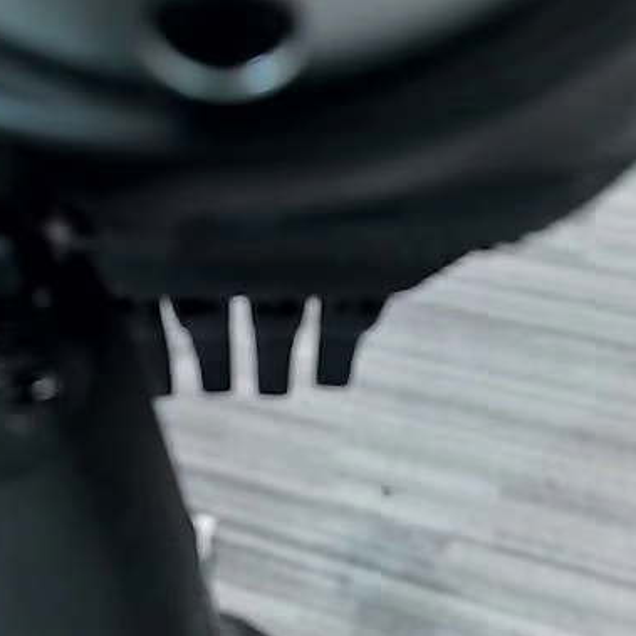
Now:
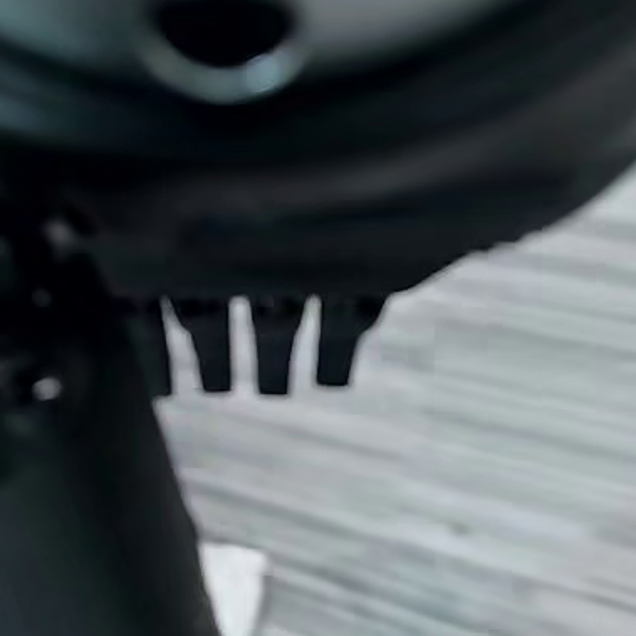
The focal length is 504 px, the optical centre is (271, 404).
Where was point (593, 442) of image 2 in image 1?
[505, 410]
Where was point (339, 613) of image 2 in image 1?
[279, 567]
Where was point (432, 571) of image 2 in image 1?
[360, 528]
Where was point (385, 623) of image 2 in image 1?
[318, 575]
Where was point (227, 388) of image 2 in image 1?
on the gripper
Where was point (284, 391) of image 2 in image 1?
on the gripper
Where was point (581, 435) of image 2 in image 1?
[495, 404]
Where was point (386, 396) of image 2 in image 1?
hidden
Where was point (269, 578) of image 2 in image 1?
[216, 540]
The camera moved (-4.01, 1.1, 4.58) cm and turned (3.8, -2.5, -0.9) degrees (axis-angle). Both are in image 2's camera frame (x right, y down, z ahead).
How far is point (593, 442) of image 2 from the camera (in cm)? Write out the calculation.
In image 1: (505, 410)
Lens distortion: small
With the camera's turn undone = (505, 410) rotated by (-3.8, 2.5, 0.9) degrees = (533, 448)
Shift in x = 533 - 593 = -60 px
Pixels from centre = 533 - 271 = 262 px
Depth = (focal length * move right - pixels from centre * move ahead) / shift = (504 * (-4.01) - 262 * 4.58) / (-60) = (-2021.04 - 1199.96) / (-60) = -3221 / (-60) = 53.7 cm
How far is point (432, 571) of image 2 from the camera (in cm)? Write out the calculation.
In image 1: (360, 528)
Lens distortion: small
With the camera's turn undone = (360, 528) rotated by (-3.8, 2.5, 0.9) degrees = (383, 567)
Shift in x = 383 - 432 = -49 px
Pixels from centre = 383 - 271 = 112 px
Depth = (focal length * move right - pixels from centre * move ahead) / shift = (504 * (-4.01) - 112 * 4.58) / (-49) = (-2021.04 - 512.96) / (-49) = -2534 / (-49) = 51.7 cm
